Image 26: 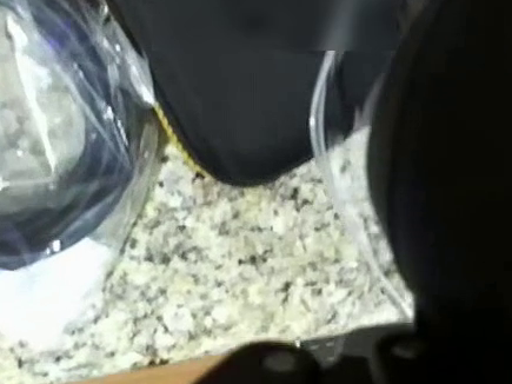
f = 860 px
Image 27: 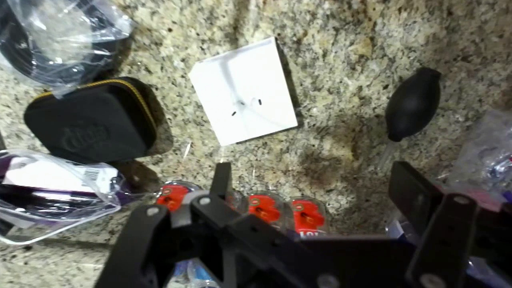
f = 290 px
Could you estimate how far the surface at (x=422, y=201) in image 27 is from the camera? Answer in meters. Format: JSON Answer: {"result_m": 0.129}
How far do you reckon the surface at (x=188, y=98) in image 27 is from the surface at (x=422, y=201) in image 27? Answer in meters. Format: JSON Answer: {"result_m": 0.317}
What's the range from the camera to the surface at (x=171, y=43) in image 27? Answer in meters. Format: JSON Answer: {"result_m": 0.349}
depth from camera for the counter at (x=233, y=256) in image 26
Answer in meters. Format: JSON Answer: {"result_m": 0.370}
